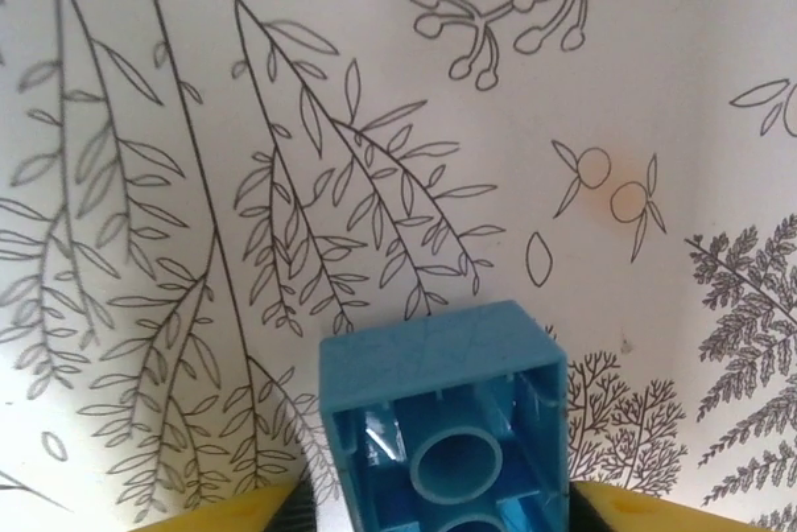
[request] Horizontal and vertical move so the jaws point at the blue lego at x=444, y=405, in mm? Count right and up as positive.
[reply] 1, 29
